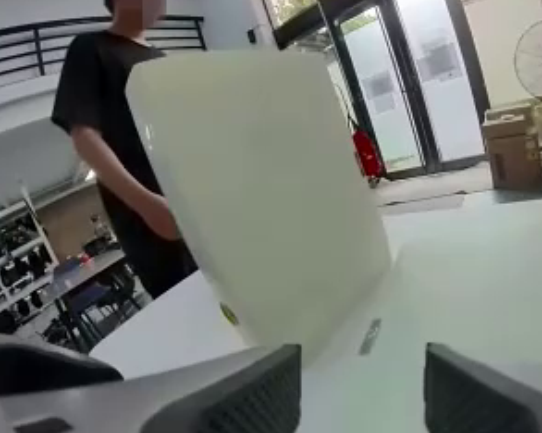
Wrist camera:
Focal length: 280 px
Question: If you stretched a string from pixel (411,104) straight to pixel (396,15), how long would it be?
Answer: 1.11 m

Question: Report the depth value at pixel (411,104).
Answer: 2.91 m

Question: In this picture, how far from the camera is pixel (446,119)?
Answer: 2.70 m

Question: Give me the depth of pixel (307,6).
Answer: 3.32 m

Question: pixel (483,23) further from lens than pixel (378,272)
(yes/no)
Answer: yes

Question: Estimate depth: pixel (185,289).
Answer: 0.68 m

